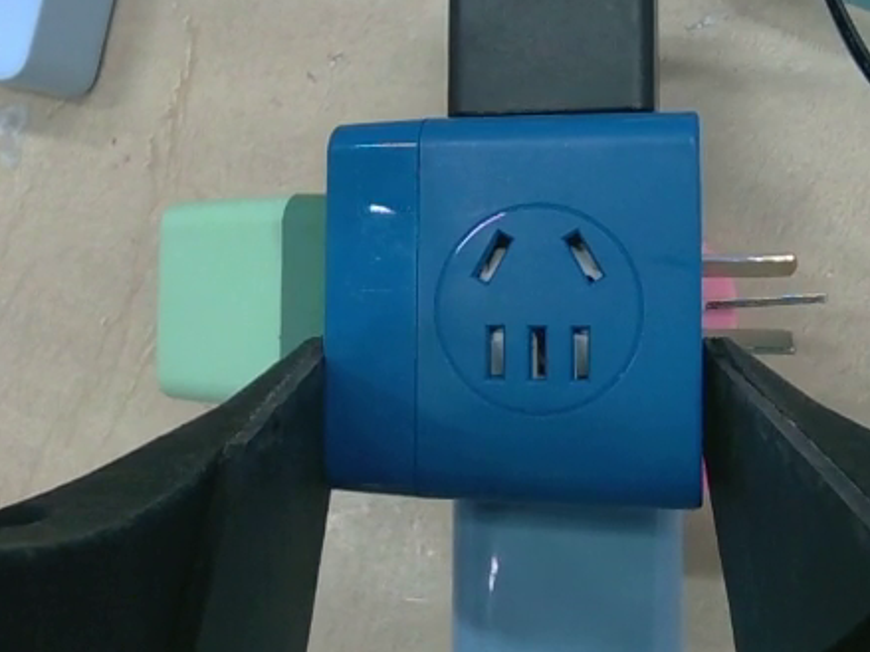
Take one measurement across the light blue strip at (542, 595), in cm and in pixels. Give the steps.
True size ~ 3.8 cm
Edge pixels: (454, 595), (680, 595)
Size in pixels = 680 - 454 = 226 px
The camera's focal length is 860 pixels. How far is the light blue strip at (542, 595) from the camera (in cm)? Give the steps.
Distance = focal length * true size / size in pixels = 860 * 3.8 / 226 = 14.5 cm
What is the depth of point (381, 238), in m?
0.132
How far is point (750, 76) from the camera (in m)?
0.199
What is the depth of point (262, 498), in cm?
10.1
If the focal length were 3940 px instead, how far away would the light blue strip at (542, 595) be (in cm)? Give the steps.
Distance = focal length * true size / size in pixels = 3940 * 3.8 / 226 = 66.2 cm
